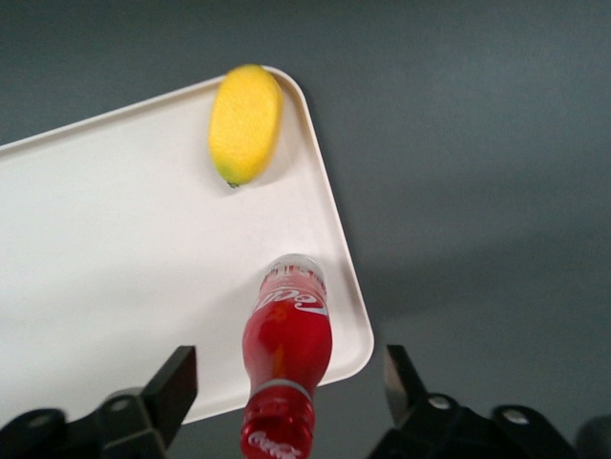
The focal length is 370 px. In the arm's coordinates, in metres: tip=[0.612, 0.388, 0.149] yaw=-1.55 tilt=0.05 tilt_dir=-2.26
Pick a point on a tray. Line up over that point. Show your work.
Tray: pixel (124, 259)
Where the gripper would land: (288, 324)
Gap right in the image ~ -0.140 m
Gap up in the image ~ 0.007 m
Image right, in the arm's axes = (cos(yaw), sin(yaw)) = (cos(-1.55), sin(-1.55)) = (0.021, -1.000)
Image up, in the arm's axes = (-sin(yaw), cos(yaw)) = (1.000, 0.021)
Move = gap right * image right + gap up * image up = -0.140 * (0.021, -1.000) + 0.007 * (1.000, 0.021) = (0.004, 0.140) m
Goal = tip + move = (0.612, 0.388) + (0.004, 0.140) = (0.616, 0.528) m
Distance to move = sqrt(0.004**2 + 0.140**2) = 0.140 m
Lined up already (within 0.02 m)? 0.140 >= 0.02, so no
